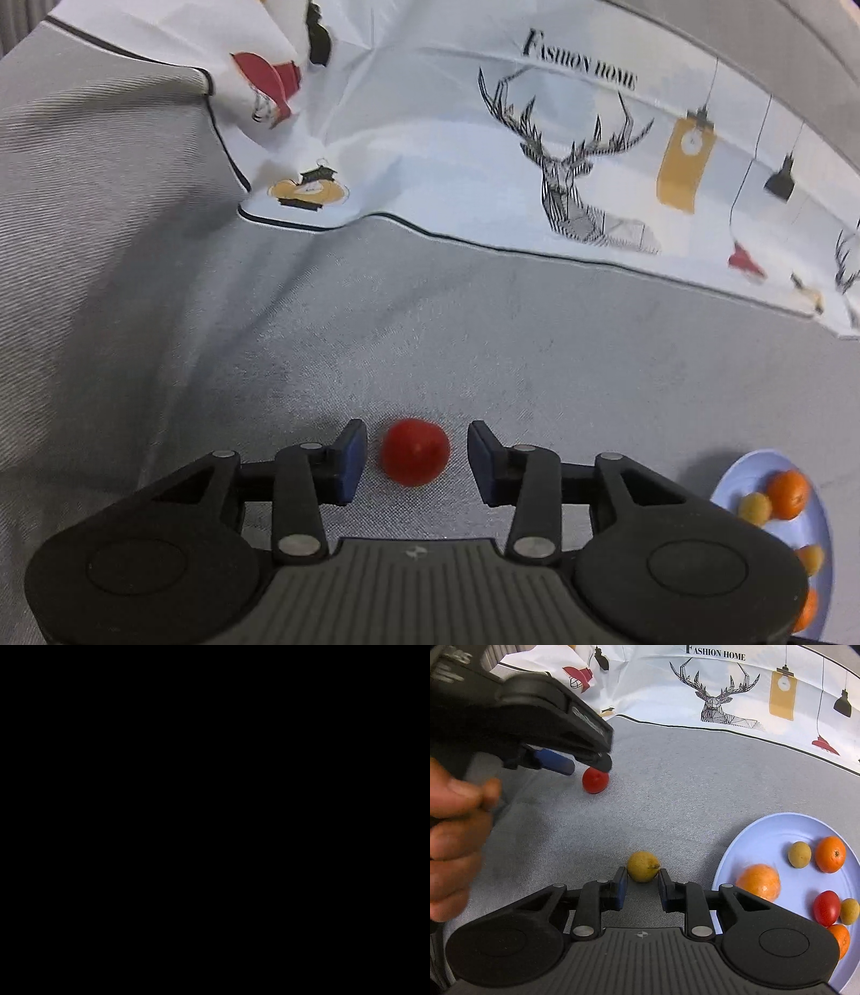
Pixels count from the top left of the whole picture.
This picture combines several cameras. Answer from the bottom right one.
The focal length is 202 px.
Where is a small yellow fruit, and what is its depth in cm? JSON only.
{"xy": [643, 866], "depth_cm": 14.3}
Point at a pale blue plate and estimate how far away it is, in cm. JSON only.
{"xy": [765, 828], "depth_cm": 17.1}
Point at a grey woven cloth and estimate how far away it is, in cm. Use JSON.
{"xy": [671, 784], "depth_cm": 23.5}
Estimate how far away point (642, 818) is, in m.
0.212
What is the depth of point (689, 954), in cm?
4.7
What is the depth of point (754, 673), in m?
0.282
